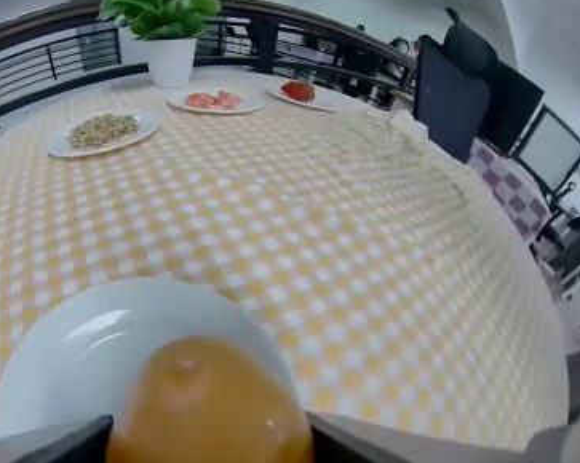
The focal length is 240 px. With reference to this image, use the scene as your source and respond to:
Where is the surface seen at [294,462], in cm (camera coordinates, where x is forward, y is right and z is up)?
(6.0, 0.8, -7.5)

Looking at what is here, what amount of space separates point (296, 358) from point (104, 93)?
0.588 m

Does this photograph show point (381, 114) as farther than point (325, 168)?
Yes

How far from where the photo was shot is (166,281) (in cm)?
12.5

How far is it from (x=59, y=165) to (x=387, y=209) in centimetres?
37.0

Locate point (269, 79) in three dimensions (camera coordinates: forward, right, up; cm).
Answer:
(64.7, -3.2, 41.4)

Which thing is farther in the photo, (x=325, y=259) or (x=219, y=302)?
(x=325, y=259)

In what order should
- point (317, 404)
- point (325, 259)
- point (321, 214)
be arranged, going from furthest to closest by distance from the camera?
point (321, 214), point (325, 259), point (317, 404)

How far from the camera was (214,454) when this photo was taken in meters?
0.048

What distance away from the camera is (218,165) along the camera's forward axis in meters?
0.253

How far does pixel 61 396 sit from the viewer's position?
2.59 inches

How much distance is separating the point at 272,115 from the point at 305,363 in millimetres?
391

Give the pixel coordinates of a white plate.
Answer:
(66, 361)

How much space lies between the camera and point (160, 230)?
166 mm

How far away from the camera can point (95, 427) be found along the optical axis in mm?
44

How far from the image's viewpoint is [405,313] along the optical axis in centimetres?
18.1

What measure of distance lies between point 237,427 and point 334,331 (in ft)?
0.341

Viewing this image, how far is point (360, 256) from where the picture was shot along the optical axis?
0.211 meters
